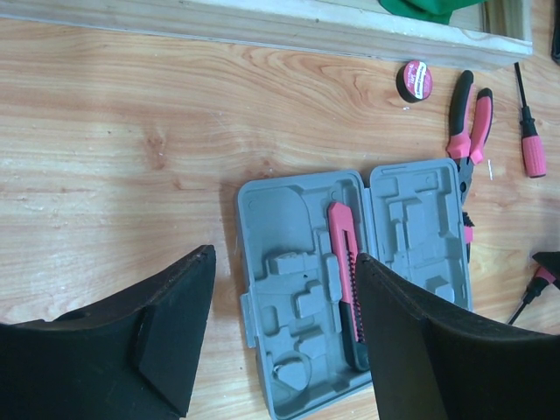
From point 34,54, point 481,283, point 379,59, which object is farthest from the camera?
point 481,283

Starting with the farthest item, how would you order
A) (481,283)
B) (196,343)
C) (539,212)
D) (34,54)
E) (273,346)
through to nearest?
(539,212), (481,283), (273,346), (34,54), (196,343)

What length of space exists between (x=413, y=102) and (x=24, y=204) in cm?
36.7

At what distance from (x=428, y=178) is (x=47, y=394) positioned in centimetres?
36.6

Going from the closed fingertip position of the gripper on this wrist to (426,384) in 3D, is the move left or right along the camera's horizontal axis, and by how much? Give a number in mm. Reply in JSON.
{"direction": "right", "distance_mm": 30}

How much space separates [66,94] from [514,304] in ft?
1.797

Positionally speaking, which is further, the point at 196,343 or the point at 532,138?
the point at 532,138

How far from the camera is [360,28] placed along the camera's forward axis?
11.15 inches

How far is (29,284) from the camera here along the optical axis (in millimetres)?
224

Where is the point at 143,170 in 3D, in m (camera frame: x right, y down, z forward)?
(-0.107, -0.032, 0.256)

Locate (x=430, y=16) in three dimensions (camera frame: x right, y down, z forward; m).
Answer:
(0.155, -0.210, 0.360)

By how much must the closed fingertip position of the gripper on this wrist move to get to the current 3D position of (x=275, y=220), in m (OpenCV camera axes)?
(-0.008, -0.012, 0.148)

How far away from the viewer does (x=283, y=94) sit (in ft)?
1.008

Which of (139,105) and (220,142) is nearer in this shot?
(139,105)

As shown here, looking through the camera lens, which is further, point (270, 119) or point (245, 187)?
point (270, 119)

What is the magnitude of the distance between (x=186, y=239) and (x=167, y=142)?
7.7cm

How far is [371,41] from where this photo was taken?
1.020ft

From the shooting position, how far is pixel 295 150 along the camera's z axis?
31.2 cm

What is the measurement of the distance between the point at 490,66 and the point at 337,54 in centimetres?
21.6

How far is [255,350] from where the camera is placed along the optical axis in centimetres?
28.5

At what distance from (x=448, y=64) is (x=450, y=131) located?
0.077 meters

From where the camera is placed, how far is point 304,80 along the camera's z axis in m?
0.316

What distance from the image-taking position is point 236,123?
28.8 cm

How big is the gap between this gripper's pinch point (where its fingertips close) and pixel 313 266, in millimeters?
156

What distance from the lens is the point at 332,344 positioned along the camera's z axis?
1.042 ft

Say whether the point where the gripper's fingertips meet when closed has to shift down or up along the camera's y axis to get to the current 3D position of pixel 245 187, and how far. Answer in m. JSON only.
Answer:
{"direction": "up", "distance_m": 0.039}

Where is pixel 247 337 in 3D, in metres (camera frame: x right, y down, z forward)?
(-0.031, 0.101, 0.278)
